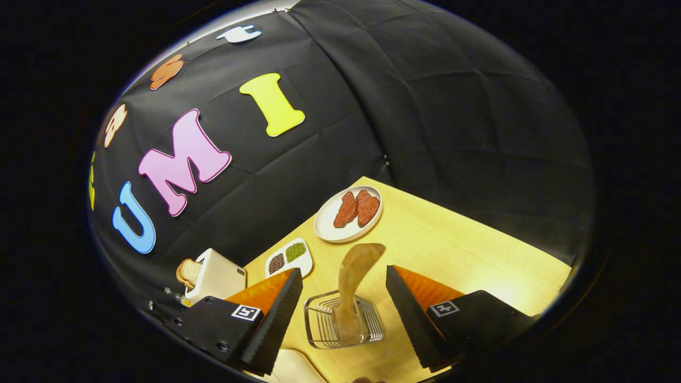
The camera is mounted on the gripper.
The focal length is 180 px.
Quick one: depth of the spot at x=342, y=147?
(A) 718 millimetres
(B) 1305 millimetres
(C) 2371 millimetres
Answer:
A
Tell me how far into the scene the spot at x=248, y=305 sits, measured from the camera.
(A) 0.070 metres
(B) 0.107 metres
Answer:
A
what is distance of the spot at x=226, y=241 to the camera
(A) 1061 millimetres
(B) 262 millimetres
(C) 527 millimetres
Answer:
C
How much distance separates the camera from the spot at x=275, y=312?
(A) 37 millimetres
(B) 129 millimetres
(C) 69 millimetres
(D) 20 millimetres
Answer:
C
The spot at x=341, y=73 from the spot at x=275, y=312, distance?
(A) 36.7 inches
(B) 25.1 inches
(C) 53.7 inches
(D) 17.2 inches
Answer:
A
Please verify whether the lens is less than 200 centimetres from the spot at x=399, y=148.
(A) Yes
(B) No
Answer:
A
